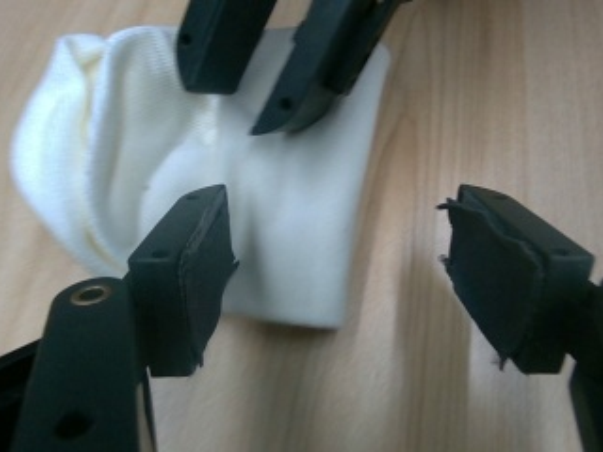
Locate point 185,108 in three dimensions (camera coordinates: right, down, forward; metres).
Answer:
(-0.029, -0.030, 0.104)

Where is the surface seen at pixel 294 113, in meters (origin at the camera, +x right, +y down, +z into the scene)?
(-0.001, -0.025, 0.092)

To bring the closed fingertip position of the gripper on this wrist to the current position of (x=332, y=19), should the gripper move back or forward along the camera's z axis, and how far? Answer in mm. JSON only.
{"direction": "back", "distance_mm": 24}

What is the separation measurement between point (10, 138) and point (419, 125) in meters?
0.137

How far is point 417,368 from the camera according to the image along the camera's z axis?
0.331 feet

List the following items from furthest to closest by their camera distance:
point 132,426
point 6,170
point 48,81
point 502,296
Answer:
point 6,170 > point 48,81 > point 502,296 > point 132,426

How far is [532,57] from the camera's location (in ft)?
0.468

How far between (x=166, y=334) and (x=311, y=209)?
45 millimetres

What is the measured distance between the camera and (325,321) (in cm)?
9.2

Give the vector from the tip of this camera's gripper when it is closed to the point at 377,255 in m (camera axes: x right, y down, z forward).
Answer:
(0.008, 0.006, 0.003)

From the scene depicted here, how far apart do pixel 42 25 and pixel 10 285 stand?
0.357 ft

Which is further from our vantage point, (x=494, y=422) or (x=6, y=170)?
(x=6, y=170)

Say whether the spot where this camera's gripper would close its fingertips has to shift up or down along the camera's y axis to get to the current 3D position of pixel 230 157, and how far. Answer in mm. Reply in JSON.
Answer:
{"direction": "up", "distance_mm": 19}

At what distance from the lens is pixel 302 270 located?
0.307 feet

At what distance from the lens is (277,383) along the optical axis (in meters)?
0.102

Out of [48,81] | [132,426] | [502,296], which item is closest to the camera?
[132,426]

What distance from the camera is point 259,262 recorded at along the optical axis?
0.095 m

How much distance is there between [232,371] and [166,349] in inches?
1.59

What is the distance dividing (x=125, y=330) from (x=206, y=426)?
0.182 feet

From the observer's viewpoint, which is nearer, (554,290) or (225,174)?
(554,290)

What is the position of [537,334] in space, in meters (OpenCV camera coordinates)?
(0.037, 0.017, 0.062)

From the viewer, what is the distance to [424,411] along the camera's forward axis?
97mm

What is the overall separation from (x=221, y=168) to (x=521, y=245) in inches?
2.74

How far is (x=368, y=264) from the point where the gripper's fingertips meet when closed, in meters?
0.010

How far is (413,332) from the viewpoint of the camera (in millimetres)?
105

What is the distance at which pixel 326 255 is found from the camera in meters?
0.094

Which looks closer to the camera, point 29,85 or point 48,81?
point 48,81
